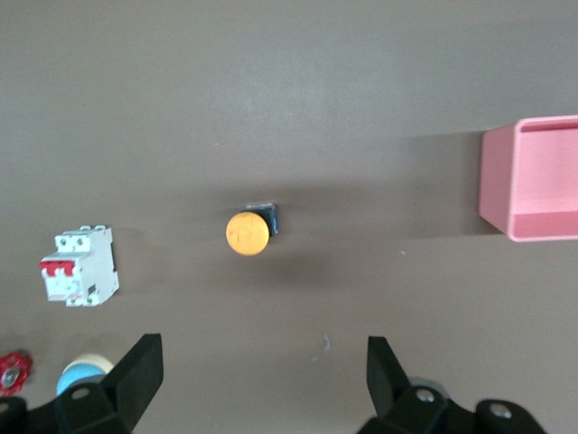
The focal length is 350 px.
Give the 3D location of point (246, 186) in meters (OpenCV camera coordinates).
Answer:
(-0.049, -0.035, 0.382)

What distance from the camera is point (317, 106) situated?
363 mm

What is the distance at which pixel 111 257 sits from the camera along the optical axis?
394mm

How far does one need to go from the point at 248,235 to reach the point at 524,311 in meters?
0.339

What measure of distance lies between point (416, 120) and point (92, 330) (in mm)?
446

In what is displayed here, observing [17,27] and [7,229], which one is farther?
[7,229]

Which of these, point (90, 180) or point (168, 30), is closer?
point (168, 30)

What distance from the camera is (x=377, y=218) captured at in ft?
1.268

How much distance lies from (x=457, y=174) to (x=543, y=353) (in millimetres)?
248

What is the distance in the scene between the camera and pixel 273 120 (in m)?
0.367

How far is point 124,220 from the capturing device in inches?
15.41

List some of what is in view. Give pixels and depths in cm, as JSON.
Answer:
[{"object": "button", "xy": [247, 231], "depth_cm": 31.1}, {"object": "box", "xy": [533, 179], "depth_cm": 37.3}]

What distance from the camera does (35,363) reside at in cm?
43.1

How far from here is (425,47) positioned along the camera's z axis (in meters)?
0.350

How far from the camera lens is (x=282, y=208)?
1.267ft

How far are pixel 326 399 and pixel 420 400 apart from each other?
1.228ft

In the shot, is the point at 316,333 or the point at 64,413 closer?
the point at 64,413

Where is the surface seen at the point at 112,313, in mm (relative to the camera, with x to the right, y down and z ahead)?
(-214, 114, 416)
